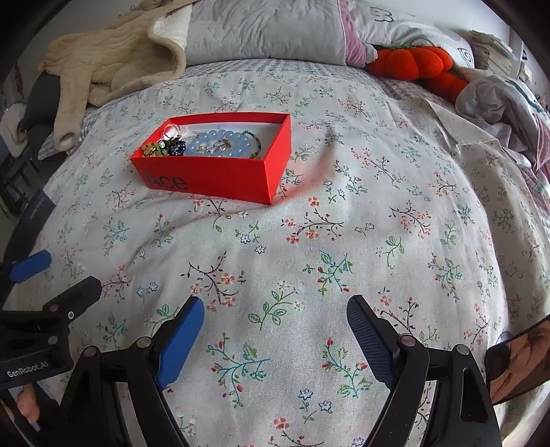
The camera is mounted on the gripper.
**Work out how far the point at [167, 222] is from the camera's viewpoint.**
roughly 21.0 cm

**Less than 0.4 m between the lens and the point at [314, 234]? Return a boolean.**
true

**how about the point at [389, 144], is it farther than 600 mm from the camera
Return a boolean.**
false

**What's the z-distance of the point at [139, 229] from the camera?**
roughly 21.0 cm

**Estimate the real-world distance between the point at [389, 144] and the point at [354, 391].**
roughly 32.4 cm

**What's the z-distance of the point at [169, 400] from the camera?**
roughly 11.4 cm

